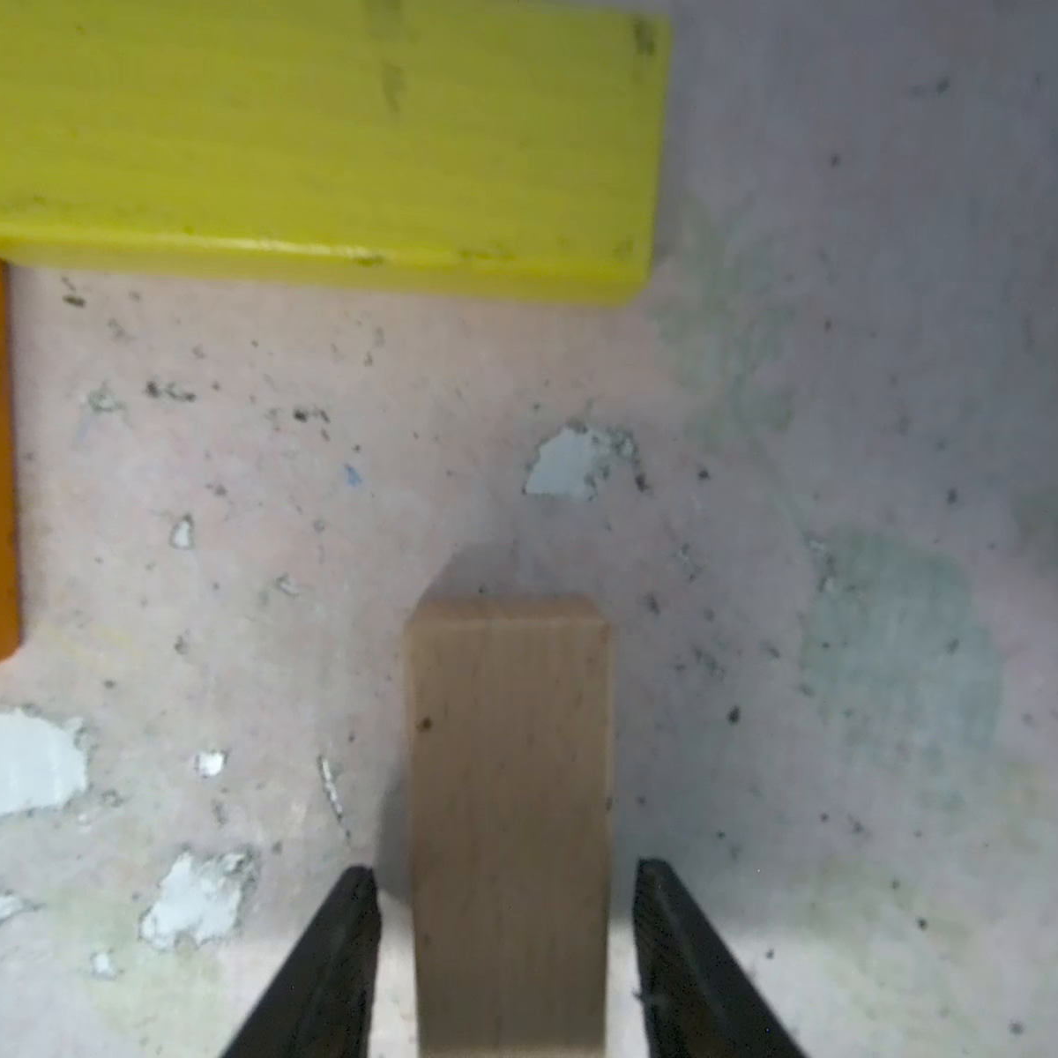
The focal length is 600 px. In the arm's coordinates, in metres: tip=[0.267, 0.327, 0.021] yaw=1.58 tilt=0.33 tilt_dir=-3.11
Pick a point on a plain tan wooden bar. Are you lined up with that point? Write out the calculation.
Plain tan wooden bar: at (494, 721)
Where the gripper would land: (496, 887)
Gap right in the image ≈ 0.000 m
Gap up in the image ≈ 0.032 m
Image right, in the arm's axes = (cos(yaw), sin(yaw)) = (cos(1.58), sin(1.58)) = (-0.009, 1.000)
Image up, in the arm's axes = (-sin(yaw), cos(yaw)) = (-1.000, -0.009)
Move = gap right * image right + gap up * image up = 0.000 * (-0.009, 1.000) + 0.032 * (-1.000, -0.009) = (-0.032, 0.000) m
Goal = tip + move = (0.267, 0.327) + (-0.032, 0.000) = (0.235, 0.327) m
Length of the move = sqrt((-0.032)^2 + 0.000^2) = 0.032 m
Lined up (within 0.02 m)? 0.032 >= 0.02, so no
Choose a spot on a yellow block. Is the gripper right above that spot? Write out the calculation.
Yellow block: at (411, 145)
Where the gripper would land: (496, 887)
Gap right in the image ≈ -0.011 m
Gap up in the image ≈ 0.099 m
Image right, in the arm's axes = (cos(yaw), sin(yaw)) = (cos(1.58), sin(1.58)) = (-0.009, 1.000)
Image up, in the arm's axes = (-sin(yaw), cos(yaw)) = (-1.000, -0.009)
Move = gap right * image right + gap up * image up = -0.011 * (-0.009, 1.000) + 0.099 * (-1.000, -0.009) = (-0.099, -0.012) m
Goal = tip + move = (0.267, 0.327) + (-0.099, -0.012) = (0.168, 0.315) m
Length of the move = sqrt((-0.099)^2 + (-0.012)^2) = 0.100 m
Lined up (within 0.02 m)? 0.100 >= 0.02, so no
